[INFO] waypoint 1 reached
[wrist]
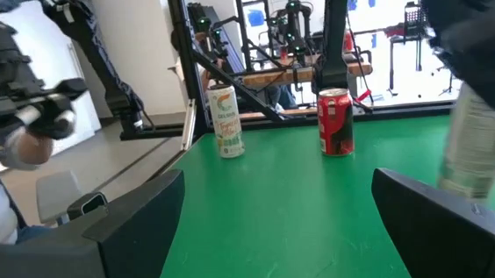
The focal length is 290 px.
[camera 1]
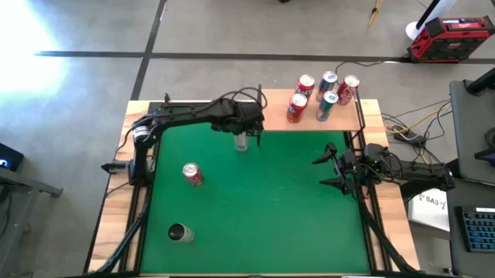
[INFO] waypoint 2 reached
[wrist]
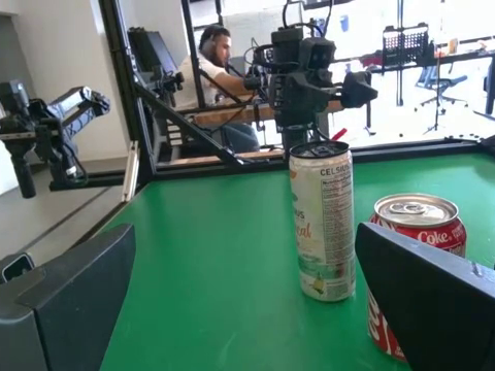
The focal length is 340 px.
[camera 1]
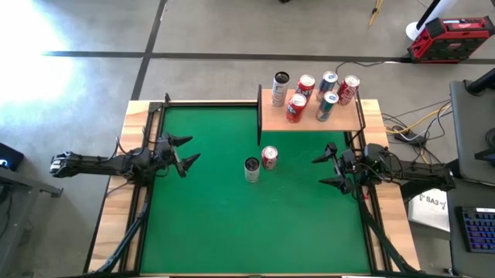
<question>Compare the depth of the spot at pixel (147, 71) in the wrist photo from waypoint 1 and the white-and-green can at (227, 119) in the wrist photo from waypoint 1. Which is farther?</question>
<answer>Probably the spot at pixel (147, 71) in the wrist photo from waypoint 1.</answer>
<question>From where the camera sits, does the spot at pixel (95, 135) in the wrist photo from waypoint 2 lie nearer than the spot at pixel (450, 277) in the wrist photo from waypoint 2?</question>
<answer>No.</answer>
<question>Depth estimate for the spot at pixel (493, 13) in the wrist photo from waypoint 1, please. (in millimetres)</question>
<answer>Estimated at 240 millimetres.</answer>
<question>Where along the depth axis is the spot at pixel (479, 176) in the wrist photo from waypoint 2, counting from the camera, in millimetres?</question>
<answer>615 millimetres or so.</answer>
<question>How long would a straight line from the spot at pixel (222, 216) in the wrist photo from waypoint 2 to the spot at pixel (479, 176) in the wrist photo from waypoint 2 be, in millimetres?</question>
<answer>It's about 456 millimetres.</answer>
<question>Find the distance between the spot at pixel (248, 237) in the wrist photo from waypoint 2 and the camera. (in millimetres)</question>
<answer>Around 504 millimetres.</answer>
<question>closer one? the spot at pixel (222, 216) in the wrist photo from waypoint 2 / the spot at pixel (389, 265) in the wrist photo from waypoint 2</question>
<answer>The spot at pixel (389, 265) in the wrist photo from waypoint 2, by the look of it.</answer>
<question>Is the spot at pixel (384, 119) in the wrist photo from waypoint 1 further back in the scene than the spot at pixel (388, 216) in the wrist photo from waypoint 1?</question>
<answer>Yes.</answer>
